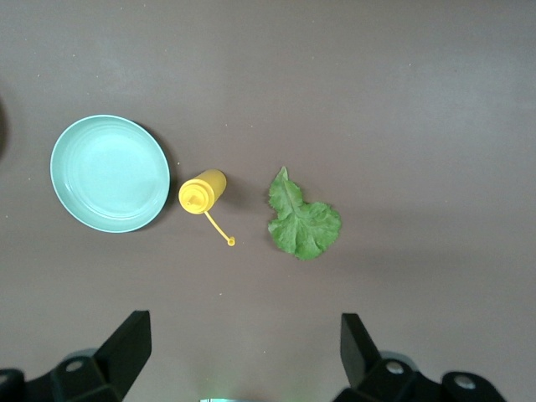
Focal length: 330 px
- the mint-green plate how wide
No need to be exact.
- Around 8in
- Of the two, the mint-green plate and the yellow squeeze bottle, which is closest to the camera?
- The yellow squeeze bottle
